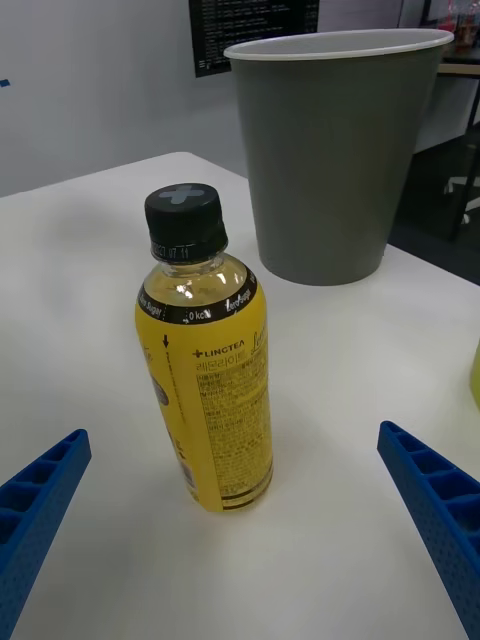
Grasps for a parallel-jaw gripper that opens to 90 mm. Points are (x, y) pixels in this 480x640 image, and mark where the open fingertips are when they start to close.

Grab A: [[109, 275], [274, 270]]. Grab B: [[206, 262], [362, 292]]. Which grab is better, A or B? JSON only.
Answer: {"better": "A", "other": "finger_hits_object"}

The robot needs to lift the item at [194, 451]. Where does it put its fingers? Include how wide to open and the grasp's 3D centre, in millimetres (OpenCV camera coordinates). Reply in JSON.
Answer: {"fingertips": [[128, 282], [255, 265]], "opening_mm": 53, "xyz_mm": [-18, -21, 164]}

